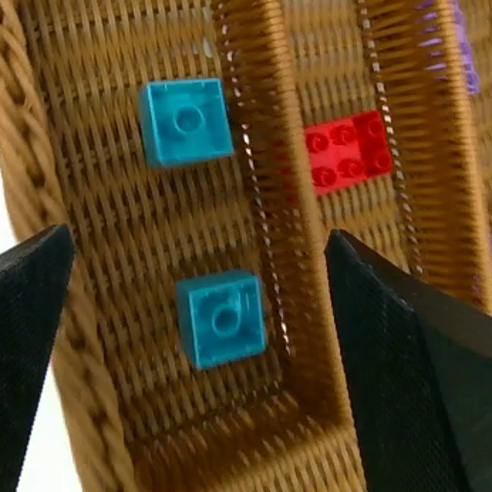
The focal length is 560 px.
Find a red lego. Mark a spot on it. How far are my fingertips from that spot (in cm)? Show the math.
Where the fingertips would meet: pixel (196, 237), depth ≈ 14.9 cm
Red lego: pixel (346, 152), depth ≈ 25.8 cm
Ahead = object depth - fingertip depth = 25.8 - 14.9 = 10.9 cm
Right of the fingertips ≈ 6.5 cm
Down from the fingertips ≈ -2.6 cm
Distance = √(ahead² + right² + down²) = √(10.9² + 6.5² + (-2.6)²) = 13.0 cm
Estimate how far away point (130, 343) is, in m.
0.233
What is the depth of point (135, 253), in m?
0.234
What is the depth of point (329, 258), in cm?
15.2
